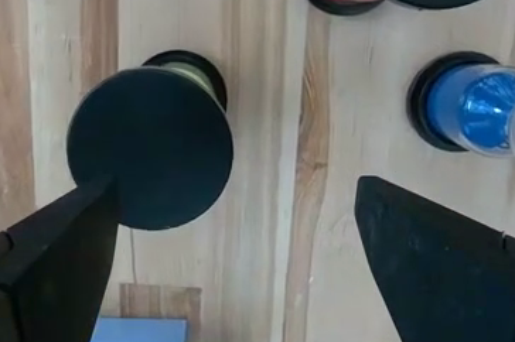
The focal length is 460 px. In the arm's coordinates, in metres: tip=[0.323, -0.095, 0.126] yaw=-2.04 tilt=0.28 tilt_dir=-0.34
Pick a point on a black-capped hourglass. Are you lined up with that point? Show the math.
Black-capped hourglass: pixel (152, 143)
Spot straight below the gripper: (235, 188)
Gap right in the picture ~ -0.023 m
Gap up in the picture ~ 0.013 m
Picture right, in the arm's axes = (cos(yaw), sin(yaw)) = (cos(-2.04), sin(-2.04)) = (-0.452, -0.892)
Picture up, in the arm's axes = (-sin(yaw), cos(yaw)) = (0.892, -0.452)
Move = gap right * picture right + gap up * picture up = -0.023 * (-0.452, -0.892) + 0.013 * (0.892, -0.452) = (0.022, 0.015) m
New position = tip + move = (0.323, -0.095) + (0.022, 0.015) = (0.345, -0.080) m
Distance to move = sqrt(0.022**2 + 0.015**2) = 0.027 m
Lined up (within 0.02 m)? 0.027 >= 0.02, so no
